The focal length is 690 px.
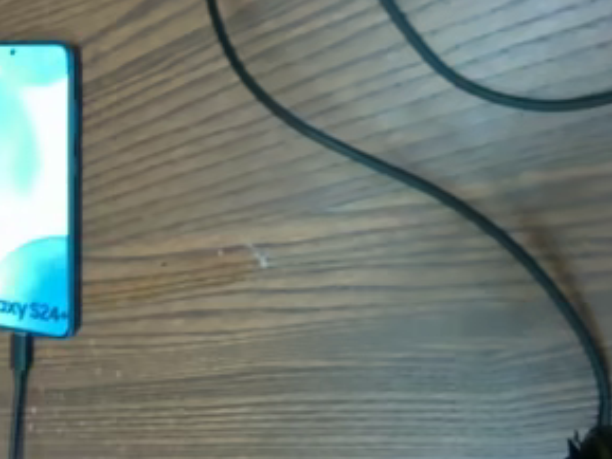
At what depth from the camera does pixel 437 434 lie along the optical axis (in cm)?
32.0

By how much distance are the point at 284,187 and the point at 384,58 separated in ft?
0.24

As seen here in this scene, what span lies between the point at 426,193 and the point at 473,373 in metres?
0.08

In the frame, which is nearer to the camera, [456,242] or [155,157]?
[456,242]

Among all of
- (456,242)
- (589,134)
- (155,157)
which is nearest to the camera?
(589,134)

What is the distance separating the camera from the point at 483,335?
0.31 metres

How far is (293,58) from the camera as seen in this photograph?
1.032 feet

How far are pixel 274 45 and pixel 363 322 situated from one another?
0.442 ft

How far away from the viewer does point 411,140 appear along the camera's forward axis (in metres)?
0.30

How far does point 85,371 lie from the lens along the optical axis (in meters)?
0.37

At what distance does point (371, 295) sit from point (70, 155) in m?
0.17

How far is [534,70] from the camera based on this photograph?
0.941ft

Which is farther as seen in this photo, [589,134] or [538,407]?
[538,407]

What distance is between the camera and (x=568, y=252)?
0.963 ft

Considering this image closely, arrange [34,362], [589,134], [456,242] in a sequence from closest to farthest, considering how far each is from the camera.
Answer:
[589,134]
[456,242]
[34,362]

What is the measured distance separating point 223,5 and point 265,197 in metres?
0.09

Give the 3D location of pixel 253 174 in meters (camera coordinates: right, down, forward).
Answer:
(-0.026, -0.026, 0.328)

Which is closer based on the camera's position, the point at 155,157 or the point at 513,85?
the point at 513,85

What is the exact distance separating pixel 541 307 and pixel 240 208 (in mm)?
141

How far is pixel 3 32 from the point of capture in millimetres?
358

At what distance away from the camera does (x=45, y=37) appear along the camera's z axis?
1.150 ft

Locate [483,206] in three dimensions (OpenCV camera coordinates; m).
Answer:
(0.075, -0.010, 0.300)

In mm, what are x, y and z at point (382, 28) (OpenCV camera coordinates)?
(33, -88, 302)
